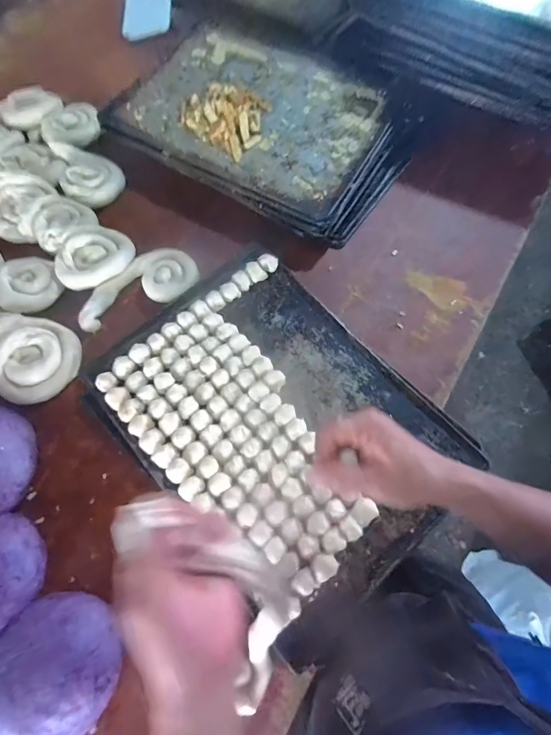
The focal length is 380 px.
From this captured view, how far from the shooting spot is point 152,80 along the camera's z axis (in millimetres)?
683

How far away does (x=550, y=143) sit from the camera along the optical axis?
0.68 m

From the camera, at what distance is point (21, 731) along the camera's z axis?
0.37 meters

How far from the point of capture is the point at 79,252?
58.5 cm

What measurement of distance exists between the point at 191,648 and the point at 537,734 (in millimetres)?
207

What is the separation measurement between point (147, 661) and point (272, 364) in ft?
1.16

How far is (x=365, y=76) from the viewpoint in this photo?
0.80 m

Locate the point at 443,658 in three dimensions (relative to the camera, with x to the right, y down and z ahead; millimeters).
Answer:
(133, 230, 297)

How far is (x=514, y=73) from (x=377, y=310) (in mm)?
466

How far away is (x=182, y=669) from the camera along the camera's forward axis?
246 millimetres

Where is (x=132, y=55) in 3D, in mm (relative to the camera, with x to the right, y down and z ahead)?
(-318, -695, 838)

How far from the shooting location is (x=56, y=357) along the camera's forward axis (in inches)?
20.92

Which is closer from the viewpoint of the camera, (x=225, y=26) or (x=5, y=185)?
(x=5, y=185)

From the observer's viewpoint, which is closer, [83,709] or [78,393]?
[83,709]

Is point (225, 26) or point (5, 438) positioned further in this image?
point (225, 26)

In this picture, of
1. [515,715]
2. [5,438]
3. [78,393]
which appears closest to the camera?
[515,715]

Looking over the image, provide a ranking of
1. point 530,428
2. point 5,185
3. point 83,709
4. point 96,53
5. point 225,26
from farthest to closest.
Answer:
point 530,428 → point 96,53 → point 225,26 → point 5,185 → point 83,709

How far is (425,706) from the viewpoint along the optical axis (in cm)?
26.6

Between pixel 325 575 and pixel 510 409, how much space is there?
116.7 centimetres

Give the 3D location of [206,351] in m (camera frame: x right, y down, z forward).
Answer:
(-0.095, -0.023, 0.519)

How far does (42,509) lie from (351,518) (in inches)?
15.25

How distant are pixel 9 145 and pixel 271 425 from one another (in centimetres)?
68.2

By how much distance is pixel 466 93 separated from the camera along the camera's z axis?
693 mm
